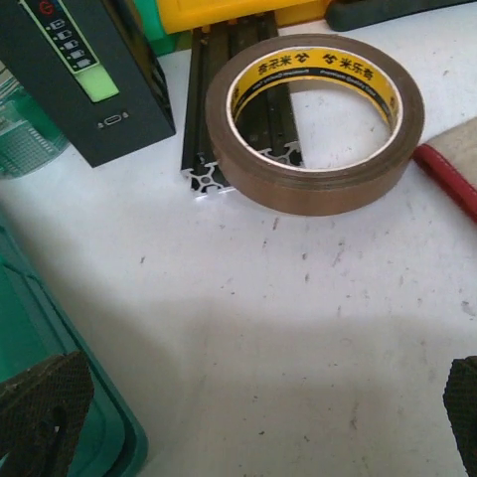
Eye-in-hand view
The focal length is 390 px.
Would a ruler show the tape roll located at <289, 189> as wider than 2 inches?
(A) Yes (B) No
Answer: A
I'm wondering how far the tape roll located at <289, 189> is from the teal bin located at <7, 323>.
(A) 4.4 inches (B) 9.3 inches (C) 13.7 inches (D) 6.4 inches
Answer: A
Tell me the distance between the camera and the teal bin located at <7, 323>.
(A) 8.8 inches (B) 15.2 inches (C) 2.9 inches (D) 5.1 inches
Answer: D
